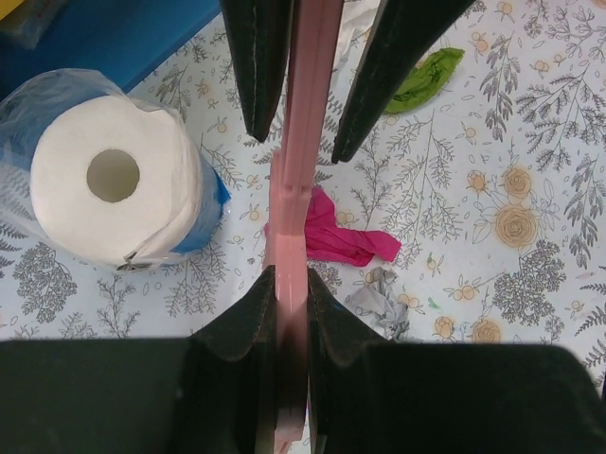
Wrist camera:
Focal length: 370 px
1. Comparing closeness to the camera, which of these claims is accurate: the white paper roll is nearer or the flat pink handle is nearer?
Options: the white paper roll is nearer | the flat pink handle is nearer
the flat pink handle is nearer
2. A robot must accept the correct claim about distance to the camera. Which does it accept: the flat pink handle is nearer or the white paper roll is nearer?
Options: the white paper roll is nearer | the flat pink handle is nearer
the flat pink handle is nearer
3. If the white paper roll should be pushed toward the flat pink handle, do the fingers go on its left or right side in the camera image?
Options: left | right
left
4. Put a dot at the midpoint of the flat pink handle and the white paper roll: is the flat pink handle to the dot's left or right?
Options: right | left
right
